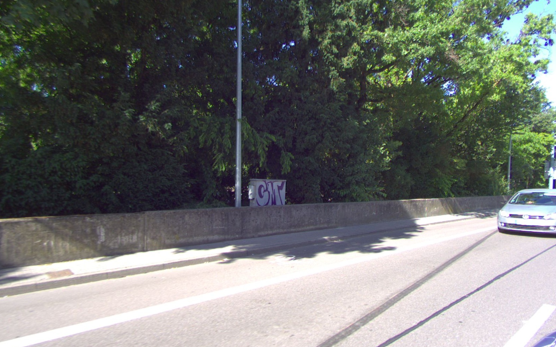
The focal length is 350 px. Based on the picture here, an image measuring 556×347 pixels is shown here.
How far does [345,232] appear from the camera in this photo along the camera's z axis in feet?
34.2

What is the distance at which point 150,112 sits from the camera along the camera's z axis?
26.1 ft

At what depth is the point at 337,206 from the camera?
11505mm

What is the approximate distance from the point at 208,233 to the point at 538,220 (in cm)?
1017

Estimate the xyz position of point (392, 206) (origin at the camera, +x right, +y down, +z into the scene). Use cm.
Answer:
(446, 124, 1405)

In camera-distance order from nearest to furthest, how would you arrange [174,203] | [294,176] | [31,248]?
1. [31,248]
2. [174,203]
3. [294,176]

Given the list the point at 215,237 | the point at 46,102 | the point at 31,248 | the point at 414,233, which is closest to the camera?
the point at 31,248

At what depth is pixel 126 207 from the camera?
26.7 ft

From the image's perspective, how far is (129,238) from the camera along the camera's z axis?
6.71 metres

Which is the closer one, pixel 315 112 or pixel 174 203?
pixel 174 203

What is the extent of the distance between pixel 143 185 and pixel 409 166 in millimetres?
13411

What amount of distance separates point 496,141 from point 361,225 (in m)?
20.3

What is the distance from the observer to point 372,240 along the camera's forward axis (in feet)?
31.6

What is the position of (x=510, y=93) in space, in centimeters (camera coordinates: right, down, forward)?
(1530, -507, 2445)

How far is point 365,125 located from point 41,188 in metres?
11.3

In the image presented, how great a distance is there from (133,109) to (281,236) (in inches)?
195

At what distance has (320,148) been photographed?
11.8m

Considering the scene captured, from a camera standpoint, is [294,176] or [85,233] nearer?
[85,233]

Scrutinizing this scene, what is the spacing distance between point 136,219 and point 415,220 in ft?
36.1

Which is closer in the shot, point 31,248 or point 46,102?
point 31,248

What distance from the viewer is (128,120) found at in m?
7.40

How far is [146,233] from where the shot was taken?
694cm

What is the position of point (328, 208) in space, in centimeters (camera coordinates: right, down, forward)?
(161, 107, 1122)
